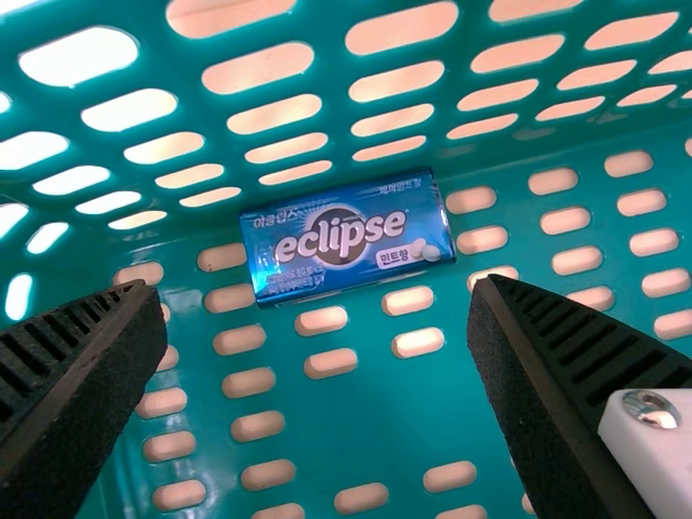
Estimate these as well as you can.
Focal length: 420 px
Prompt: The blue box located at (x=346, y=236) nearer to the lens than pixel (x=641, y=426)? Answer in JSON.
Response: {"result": false}

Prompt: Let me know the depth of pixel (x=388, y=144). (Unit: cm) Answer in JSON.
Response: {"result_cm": 14.5}

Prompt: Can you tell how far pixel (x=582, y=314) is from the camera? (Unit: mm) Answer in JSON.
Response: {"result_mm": 91}

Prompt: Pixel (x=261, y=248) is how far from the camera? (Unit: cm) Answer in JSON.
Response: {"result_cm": 15.9}

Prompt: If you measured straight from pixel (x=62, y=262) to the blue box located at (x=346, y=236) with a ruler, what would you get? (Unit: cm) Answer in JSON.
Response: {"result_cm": 10.9}

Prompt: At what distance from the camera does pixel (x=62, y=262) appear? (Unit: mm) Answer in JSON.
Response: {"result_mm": 160}

